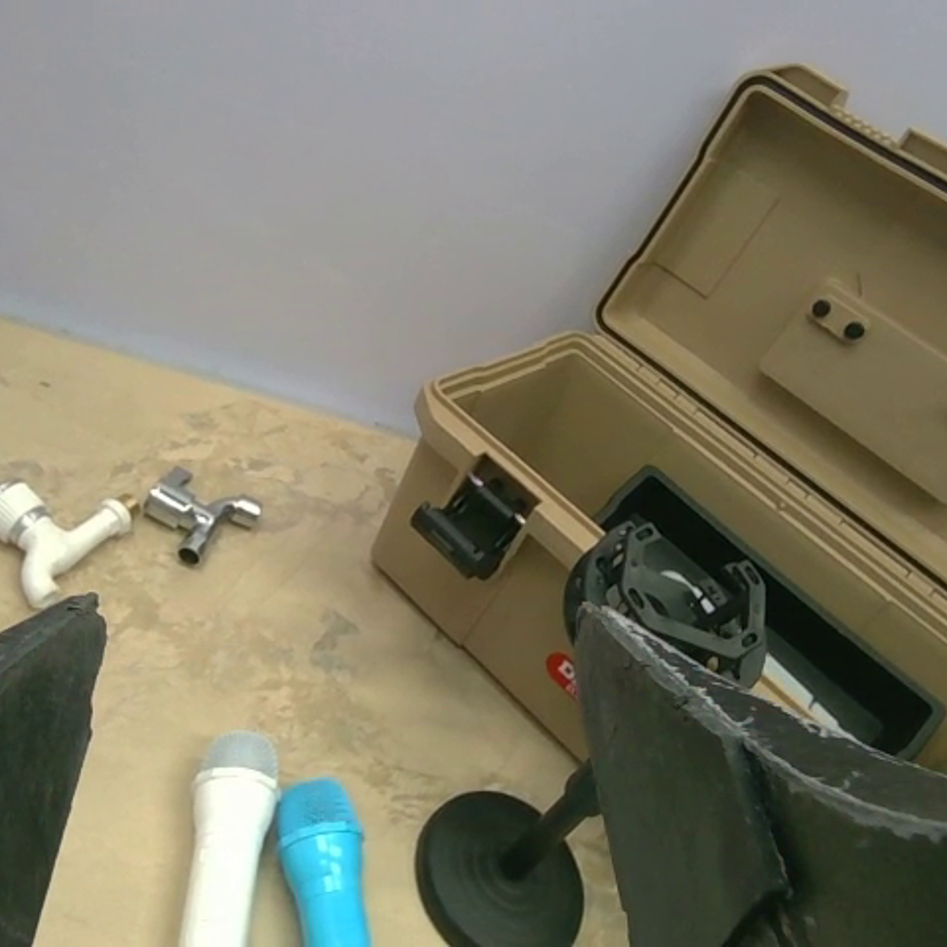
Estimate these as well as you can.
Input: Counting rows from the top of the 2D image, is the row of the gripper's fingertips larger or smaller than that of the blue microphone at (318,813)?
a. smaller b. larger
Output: a
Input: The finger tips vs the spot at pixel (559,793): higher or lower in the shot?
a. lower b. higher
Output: b
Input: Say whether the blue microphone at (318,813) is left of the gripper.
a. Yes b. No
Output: a
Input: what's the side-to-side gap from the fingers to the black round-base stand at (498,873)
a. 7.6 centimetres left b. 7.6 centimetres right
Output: b
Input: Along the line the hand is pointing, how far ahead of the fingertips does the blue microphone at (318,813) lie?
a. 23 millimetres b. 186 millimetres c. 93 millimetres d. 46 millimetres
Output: c
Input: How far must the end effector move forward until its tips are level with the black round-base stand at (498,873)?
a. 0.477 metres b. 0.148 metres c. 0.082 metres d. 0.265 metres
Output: c
